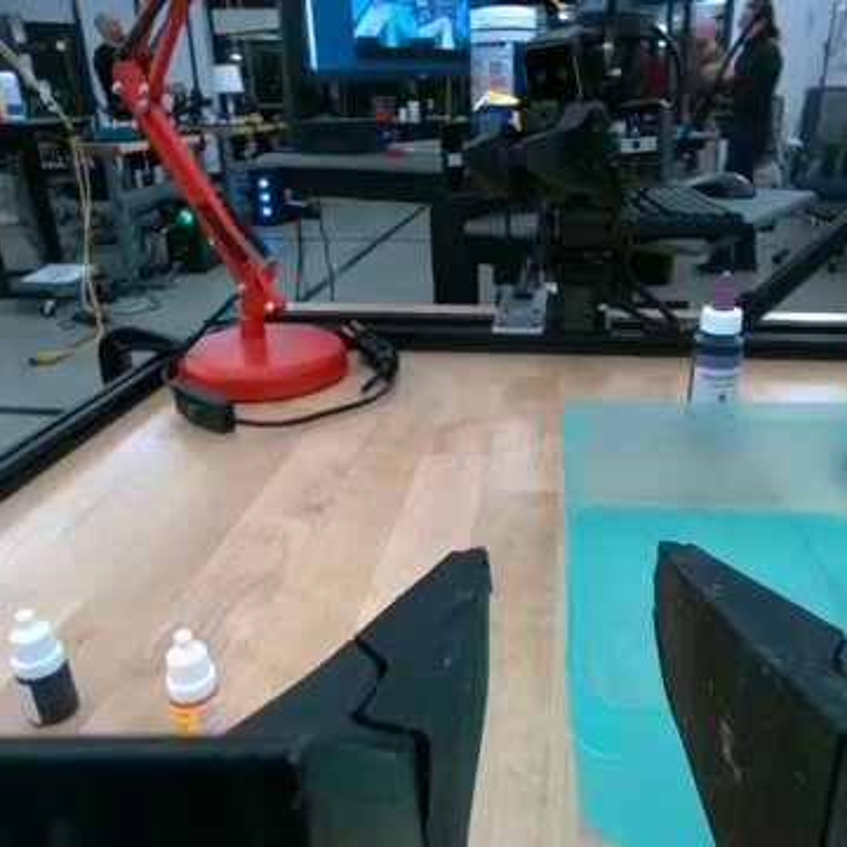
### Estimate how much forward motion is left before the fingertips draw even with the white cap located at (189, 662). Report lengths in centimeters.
About 13.6 centimeters, forward only.

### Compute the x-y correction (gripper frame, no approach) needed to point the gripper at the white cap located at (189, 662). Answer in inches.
It's 4.9 inches left and 4.7 inches down.

